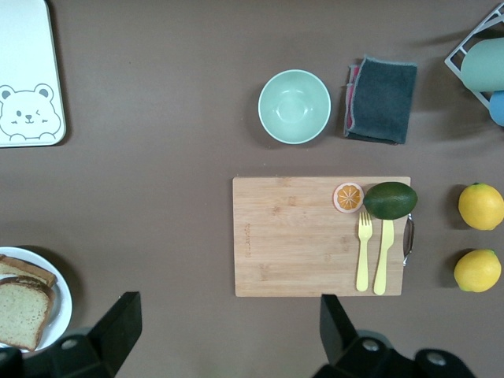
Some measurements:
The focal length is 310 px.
what move, relative to the hand itself, reaches the orange slice
Use a full sentence.
My fingers reach the orange slice once I move 19.0 cm right, 0.5 cm up and 39.8 cm forward.

what move, relative to the hand itself, reaches the mint green bowl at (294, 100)
Use a full sentence.
My fingers reach the mint green bowl once I move 8.7 cm right, 17.4 cm up and 39.7 cm forward.

The cutting board at (296, 246): nearer than 30 cm to the end effector's fingertips?
no

